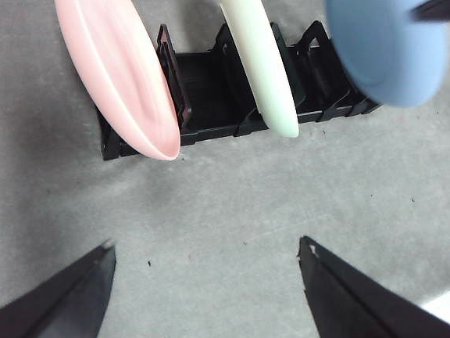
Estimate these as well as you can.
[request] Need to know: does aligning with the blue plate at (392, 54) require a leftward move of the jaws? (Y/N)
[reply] N.
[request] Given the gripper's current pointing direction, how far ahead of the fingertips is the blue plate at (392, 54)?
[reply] The approach depth from the fingertips to the blue plate at (392, 54) is about 257mm.
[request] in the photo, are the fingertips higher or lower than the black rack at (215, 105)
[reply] The fingertips are lower in the photo.
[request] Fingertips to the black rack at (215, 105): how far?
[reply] Measured at the fingertips, my distance to the black rack at (215, 105) is 330mm.
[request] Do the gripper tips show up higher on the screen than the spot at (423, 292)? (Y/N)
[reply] Y.
